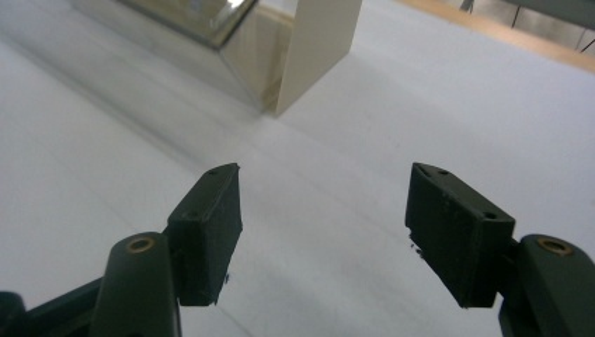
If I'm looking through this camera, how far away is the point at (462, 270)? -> ~7.3 centimeters.
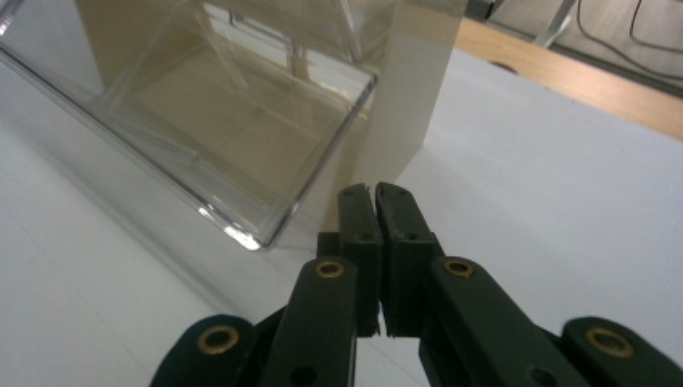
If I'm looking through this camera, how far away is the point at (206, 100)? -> ~31.7 centimeters.
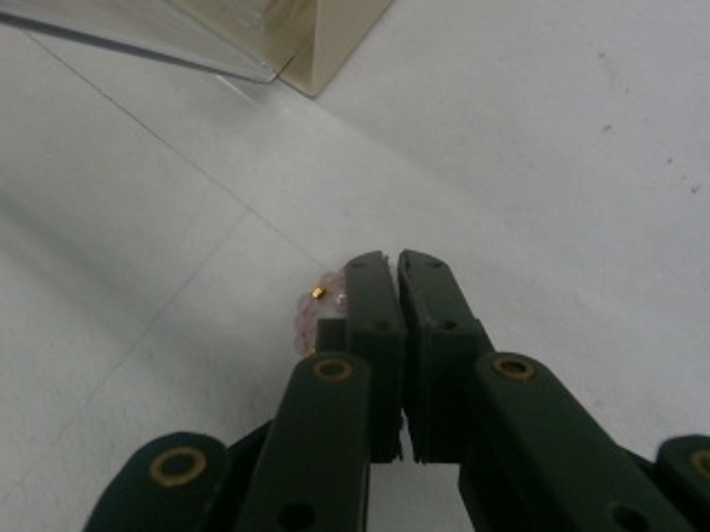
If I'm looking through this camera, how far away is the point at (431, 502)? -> ~10.7 centimeters.
